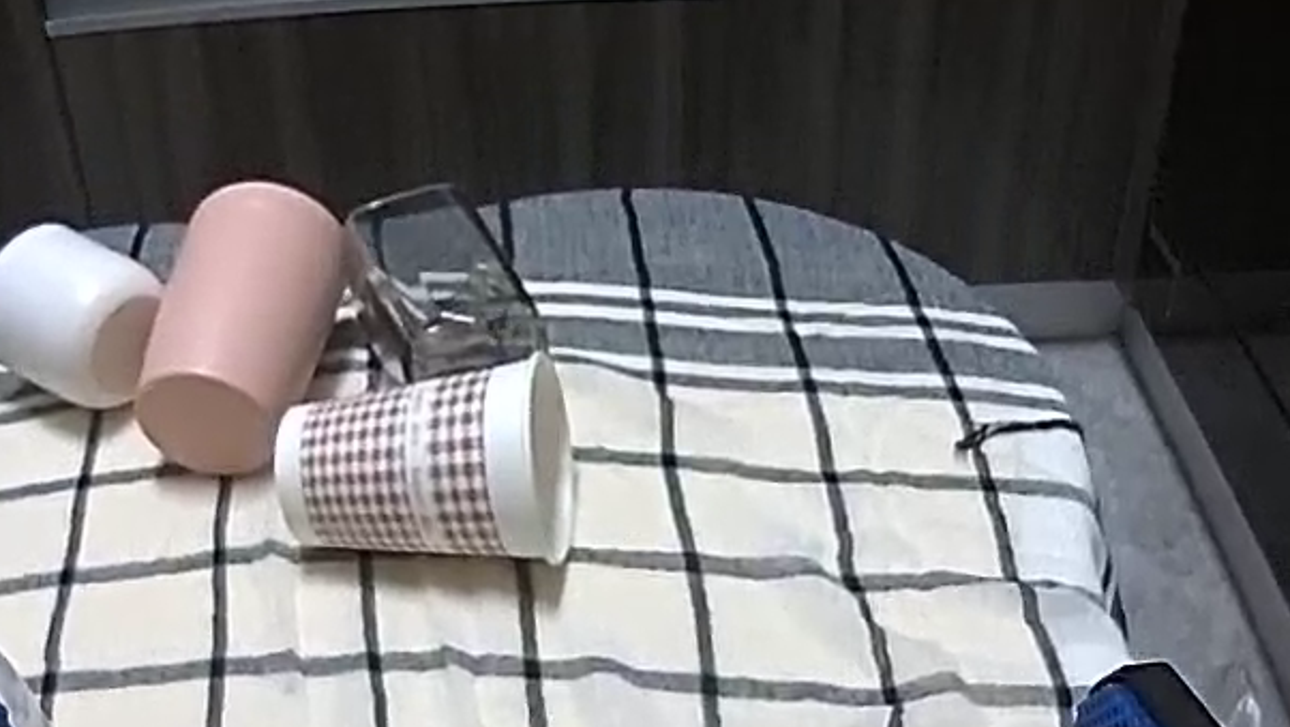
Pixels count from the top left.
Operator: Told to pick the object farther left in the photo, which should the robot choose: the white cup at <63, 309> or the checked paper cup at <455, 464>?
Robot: The white cup.
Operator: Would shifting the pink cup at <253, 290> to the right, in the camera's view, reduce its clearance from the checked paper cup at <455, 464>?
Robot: Yes.
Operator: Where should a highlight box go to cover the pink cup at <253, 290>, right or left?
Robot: Left.
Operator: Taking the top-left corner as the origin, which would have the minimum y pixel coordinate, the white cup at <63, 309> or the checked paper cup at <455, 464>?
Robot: The white cup.
